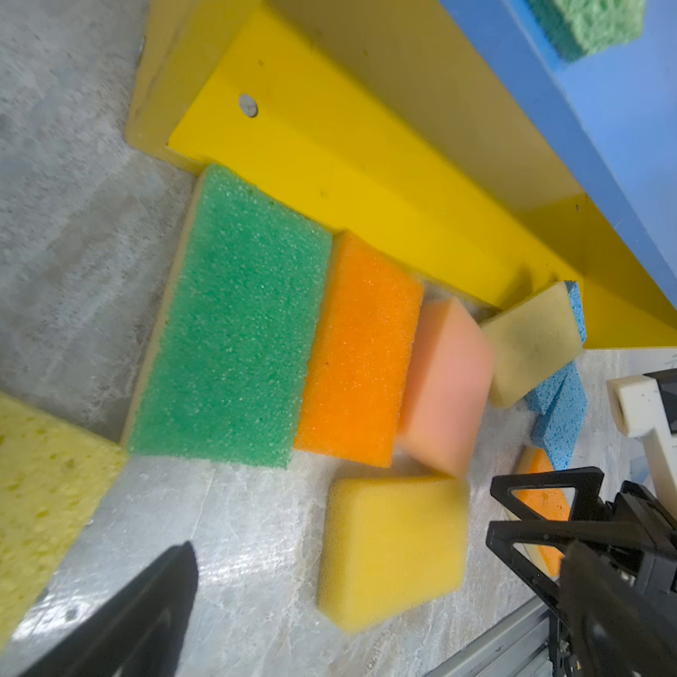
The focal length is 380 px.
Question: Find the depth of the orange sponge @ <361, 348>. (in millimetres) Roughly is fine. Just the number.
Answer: 218

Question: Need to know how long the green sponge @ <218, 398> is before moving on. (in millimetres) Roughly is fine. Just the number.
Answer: 113

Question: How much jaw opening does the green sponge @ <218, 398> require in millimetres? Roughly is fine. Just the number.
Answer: 67

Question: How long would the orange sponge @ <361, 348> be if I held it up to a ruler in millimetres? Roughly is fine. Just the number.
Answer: 113

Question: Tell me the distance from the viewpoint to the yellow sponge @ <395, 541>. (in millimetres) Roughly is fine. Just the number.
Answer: 227

